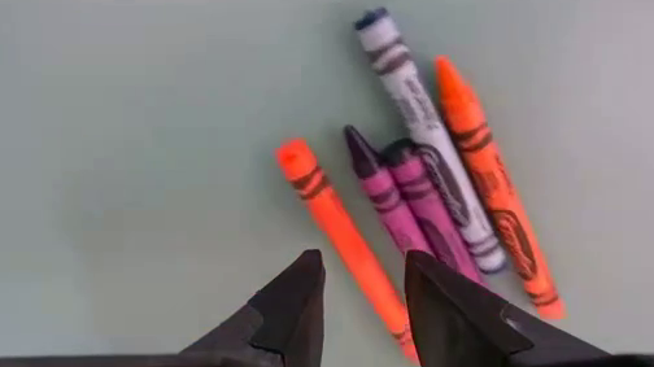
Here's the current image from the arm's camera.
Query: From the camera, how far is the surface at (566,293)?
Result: 5.4 inches
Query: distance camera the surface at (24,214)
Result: 3.8 inches
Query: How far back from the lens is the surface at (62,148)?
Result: 3.6 inches
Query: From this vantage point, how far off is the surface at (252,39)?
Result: 3.5 inches
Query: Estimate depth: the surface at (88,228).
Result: 4.0 inches
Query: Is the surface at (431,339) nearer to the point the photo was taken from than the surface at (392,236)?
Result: yes
